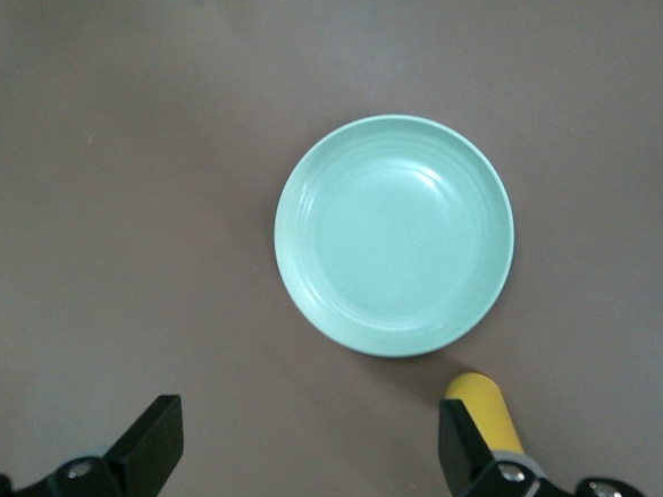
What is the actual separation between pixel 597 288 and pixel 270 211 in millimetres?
287

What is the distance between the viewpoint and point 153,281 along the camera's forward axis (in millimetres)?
454

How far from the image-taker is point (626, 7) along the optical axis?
326 mm

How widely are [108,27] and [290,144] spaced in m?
0.234

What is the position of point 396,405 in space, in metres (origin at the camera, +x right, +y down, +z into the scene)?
(0.059, 0.142, 0.393)

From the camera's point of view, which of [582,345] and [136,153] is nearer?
[582,345]

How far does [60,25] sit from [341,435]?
50.6 cm

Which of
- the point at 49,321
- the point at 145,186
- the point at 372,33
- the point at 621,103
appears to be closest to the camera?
the point at 621,103

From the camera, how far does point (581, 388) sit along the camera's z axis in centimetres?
35.0

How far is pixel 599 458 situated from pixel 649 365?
8.6 centimetres

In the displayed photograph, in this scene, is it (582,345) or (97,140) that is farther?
(97,140)

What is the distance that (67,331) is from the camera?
0.487 metres

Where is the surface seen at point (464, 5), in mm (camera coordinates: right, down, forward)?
(110, -202, 357)

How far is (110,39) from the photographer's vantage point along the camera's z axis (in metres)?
0.450

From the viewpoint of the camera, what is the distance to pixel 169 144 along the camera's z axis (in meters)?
0.439

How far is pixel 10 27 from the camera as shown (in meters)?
0.482

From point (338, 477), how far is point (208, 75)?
40.2cm

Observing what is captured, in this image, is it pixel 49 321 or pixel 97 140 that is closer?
pixel 97 140

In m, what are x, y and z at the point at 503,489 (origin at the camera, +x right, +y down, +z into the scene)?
(0.039, 0.054, 0.097)

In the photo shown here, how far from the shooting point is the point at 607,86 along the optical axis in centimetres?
33.3

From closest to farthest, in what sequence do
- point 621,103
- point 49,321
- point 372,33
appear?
point 621,103 < point 372,33 < point 49,321

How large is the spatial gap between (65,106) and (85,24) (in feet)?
0.284

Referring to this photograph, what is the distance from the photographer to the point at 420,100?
371 millimetres
